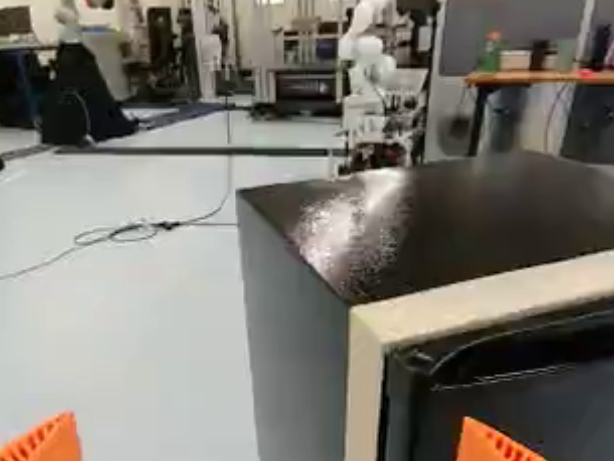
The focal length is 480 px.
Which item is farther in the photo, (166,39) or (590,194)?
(166,39)

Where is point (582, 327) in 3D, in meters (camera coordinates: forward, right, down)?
(0.334, 0.187, 0.067)

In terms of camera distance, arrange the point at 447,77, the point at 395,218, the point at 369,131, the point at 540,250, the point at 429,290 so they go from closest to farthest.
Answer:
the point at 429,290, the point at 540,250, the point at 395,218, the point at 369,131, the point at 447,77

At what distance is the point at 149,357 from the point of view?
5.466 feet

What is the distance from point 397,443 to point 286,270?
0.701 feet

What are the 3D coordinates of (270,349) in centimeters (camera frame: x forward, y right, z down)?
(59.3, -4.6, 15.1)

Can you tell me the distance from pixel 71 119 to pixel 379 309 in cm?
614.6

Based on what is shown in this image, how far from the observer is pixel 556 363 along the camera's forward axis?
320 millimetres

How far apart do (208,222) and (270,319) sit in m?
2.55

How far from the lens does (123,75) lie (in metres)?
8.73

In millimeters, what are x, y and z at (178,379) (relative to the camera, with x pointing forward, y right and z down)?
(1538, -434, 501)

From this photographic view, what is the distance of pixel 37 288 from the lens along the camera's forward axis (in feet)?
7.26

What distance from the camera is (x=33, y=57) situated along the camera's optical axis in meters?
6.40

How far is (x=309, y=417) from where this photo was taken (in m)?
0.49

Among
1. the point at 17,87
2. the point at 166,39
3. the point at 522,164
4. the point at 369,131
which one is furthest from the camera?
the point at 166,39

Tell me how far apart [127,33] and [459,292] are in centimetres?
941.6

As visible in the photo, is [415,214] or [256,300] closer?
[415,214]

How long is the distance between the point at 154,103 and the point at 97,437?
846.7 centimetres

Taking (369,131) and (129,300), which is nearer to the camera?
(129,300)

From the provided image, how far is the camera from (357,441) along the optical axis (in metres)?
0.37

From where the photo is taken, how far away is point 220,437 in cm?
127.4

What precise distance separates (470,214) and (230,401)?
3.707 ft

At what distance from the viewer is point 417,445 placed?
300mm
